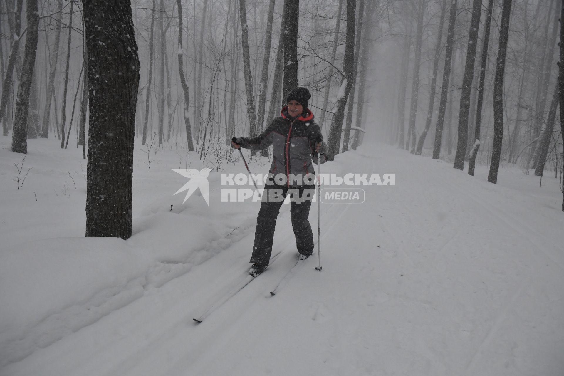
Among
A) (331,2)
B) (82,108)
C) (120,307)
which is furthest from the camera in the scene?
(331,2)

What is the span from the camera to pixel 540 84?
1977 cm

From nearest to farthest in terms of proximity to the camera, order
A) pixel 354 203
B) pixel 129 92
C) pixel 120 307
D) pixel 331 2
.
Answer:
pixel 120 307 < pixel 129 92 < pixel 354 203 < pixel 331 2

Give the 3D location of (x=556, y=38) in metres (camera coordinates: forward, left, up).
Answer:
(18.81, -19.16, 10.44)

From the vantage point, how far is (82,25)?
32.3ft

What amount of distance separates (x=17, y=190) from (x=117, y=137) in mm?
3519

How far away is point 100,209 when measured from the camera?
3.04 m

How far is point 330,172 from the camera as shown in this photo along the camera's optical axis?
375 inches

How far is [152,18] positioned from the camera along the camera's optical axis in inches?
529

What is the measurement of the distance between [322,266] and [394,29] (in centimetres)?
3048

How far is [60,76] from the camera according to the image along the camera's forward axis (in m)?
32.7

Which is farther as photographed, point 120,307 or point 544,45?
point 544,45

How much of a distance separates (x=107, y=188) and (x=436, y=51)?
24742mm

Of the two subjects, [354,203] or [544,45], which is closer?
[354,203]

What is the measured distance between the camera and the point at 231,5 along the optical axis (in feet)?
73.6

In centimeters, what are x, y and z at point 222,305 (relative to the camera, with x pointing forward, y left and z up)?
(271, 60, -118)

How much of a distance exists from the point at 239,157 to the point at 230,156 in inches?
79.4

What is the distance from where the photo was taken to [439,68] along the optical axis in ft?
110

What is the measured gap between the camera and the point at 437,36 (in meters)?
21.0

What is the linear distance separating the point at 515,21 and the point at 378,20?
11.6 m

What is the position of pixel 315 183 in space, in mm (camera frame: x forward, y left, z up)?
(3932, -486, 71)

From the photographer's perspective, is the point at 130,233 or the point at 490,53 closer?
the point at 130,233

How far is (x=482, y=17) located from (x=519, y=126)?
12.3 m
